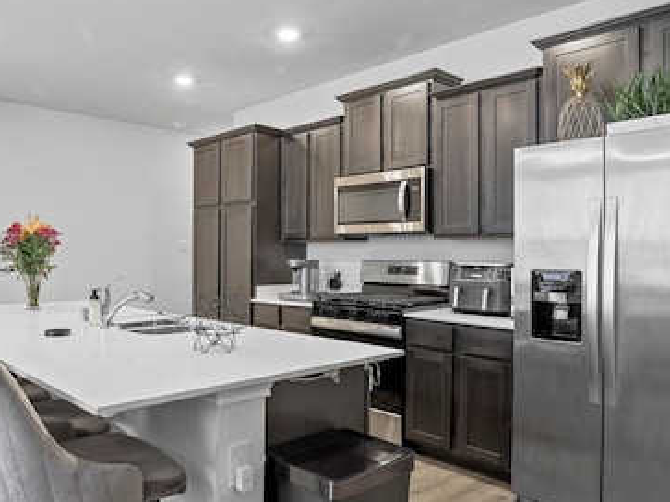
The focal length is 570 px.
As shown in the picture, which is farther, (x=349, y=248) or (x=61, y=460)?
(x=349, y=248)

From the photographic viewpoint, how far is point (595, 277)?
267 cm

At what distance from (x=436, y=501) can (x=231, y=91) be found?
3.80 metres

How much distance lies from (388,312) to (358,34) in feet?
6.15

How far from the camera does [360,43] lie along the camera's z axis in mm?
4076

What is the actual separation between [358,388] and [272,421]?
0.47 meters

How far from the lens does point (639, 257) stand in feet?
8.52

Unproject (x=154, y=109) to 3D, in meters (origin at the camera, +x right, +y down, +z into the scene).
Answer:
(-1.90, -1.48, 5.72)

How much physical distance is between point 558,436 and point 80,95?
472 cm

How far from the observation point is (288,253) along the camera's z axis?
202 inches

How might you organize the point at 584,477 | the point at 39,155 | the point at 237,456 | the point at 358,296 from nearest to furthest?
the point at 237,456 → the point at 584,477 → the point at 358,296 → the point at 39,155

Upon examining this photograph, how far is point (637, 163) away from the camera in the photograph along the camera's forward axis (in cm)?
260

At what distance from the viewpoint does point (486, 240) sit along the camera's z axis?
3.93 metres

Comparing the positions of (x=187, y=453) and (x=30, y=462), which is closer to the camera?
(x=30, y=462)

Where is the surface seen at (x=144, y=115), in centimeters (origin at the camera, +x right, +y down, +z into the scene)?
(-208, -148, 594)

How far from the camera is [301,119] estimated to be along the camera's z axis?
5.28m

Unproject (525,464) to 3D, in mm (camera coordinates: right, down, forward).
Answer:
(886, 1023, 2905)

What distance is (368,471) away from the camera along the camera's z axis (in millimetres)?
1708

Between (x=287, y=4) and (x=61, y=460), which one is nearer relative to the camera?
(x=61, y=460)

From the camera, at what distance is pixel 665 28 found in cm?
301

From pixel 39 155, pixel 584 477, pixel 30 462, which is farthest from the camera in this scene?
pixel 39 155

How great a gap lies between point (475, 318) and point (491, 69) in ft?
5.60

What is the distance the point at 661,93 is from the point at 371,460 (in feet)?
6.69
